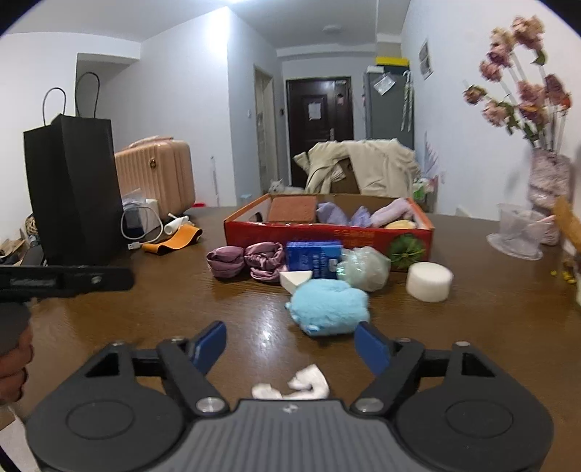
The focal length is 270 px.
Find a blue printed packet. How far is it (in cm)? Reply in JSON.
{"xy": [314, 259], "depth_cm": 36.4}
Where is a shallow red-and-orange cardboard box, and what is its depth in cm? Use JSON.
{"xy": [329, 232], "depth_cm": 39.1}
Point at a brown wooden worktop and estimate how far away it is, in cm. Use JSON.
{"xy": [490, 320], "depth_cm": 26.5}
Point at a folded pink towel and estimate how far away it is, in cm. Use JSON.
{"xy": [394, 212], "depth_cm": 49.0}
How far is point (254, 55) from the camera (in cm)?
289.0
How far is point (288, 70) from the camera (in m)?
3.987
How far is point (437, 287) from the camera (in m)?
0.305
